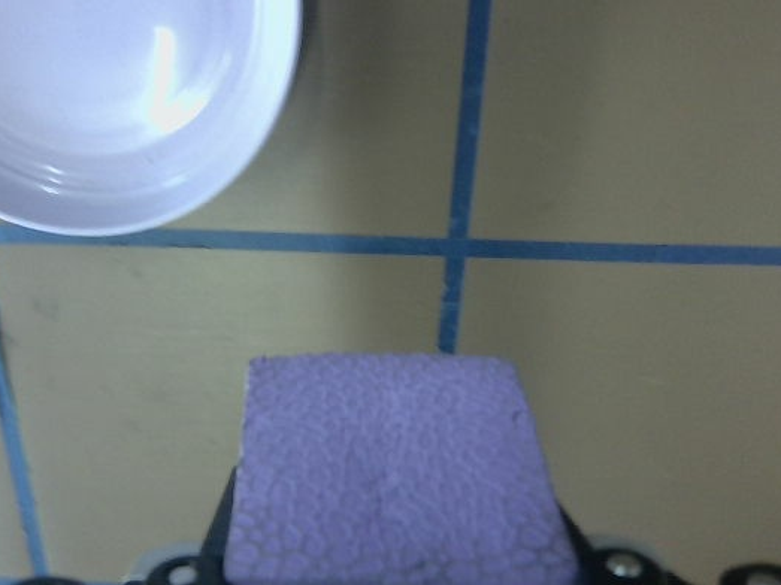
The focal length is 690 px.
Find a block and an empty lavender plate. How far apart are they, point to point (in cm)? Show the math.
Block: pixel (389, 467), depth ≈ 12.5 cm
Empty lavender plate: pixel (69, 42), depth ≈ 30.2 cm
Difference across the image ≈ 18.0 cm
Depth difference = 30.2 − 12.5 = 17.7 cm
Total distance = √(difference across the image² + depth difference²) = √(18.0² + 17.7²) = 25.2 cm
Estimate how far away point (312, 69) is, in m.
0.307
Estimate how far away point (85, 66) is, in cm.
30.6
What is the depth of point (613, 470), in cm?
39.0
